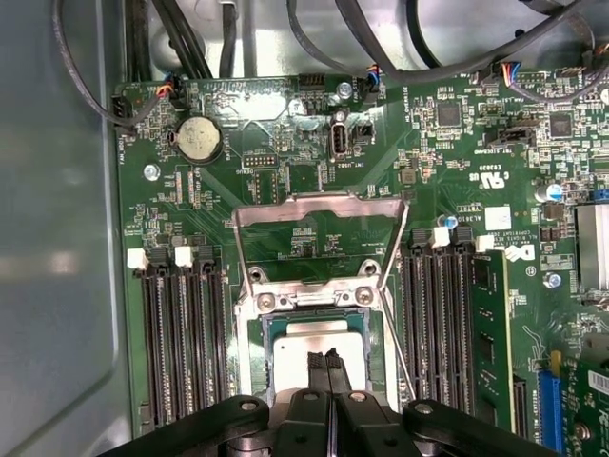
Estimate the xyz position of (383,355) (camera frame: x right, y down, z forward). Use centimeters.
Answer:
(3.9, 5.8, 18.2)

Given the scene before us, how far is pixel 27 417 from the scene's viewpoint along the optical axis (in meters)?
0.112

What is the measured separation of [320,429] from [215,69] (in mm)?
178

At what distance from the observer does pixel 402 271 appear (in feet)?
0.602

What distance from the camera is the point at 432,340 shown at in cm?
18.2

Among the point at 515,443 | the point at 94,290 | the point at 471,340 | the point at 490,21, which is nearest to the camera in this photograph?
the point at 515,443

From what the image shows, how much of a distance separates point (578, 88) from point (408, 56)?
0.087m

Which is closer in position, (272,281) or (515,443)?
(515,443)

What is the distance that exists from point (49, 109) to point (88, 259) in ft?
0.192

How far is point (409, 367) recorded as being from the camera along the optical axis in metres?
0.183

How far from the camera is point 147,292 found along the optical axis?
0.175 m

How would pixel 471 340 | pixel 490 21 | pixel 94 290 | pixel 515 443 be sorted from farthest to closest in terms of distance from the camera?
1. pixel 490 21
2. pixel 471 340
3. pixel 94 290
4. pixel 515 443

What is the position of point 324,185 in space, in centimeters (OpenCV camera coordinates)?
(1.1, -2.5, 18.3)

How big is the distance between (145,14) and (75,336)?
161 millimetres

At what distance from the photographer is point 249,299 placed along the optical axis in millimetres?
178

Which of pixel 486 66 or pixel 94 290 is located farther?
pixel 486 66

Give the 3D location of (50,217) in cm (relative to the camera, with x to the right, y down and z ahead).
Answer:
(-8.7, -0.6, 12.9)

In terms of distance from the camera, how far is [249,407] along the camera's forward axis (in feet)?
0.340

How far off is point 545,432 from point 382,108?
181mm

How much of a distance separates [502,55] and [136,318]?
21.2 cm

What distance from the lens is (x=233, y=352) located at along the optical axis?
179 mm

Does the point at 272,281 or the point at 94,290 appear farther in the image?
the point at 272,281

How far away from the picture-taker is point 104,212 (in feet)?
0.556
